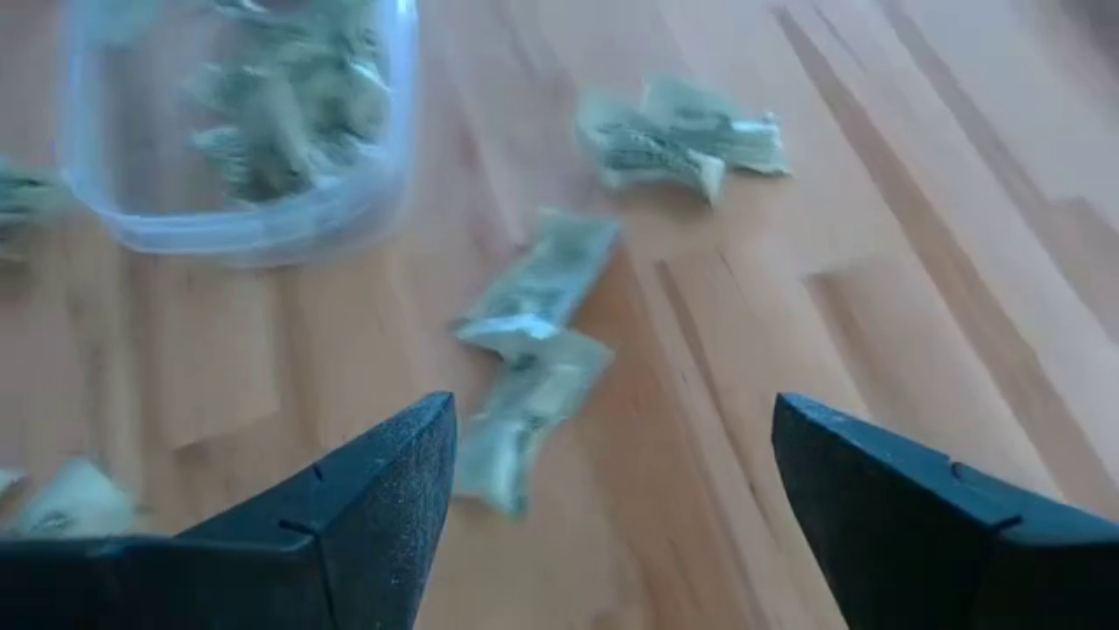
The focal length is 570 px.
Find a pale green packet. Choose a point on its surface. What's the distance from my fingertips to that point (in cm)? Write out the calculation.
Where the fingertips would meet: pixel (621, 413), depth ≈ 10.9 cm
Pale green packet: pixel (696, 116), depth ≈ 20.1 cm
Ahead = object depth − fingertip depth = 20.1 − 10.9 = 9.2 cm
Right of the fingertips ≈ 3.6 cm
Down from the fingertips ≈ -9.0 cm
Straight-line distance = √(ahead² + right² + down²) = √(9.2² + 3.6² + (-9.0)²) = 13.4 cm
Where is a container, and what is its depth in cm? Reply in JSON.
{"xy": [137, 174], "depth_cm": 20.8}
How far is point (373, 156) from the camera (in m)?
0.186
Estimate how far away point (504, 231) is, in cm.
20.1
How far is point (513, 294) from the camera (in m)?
0.188
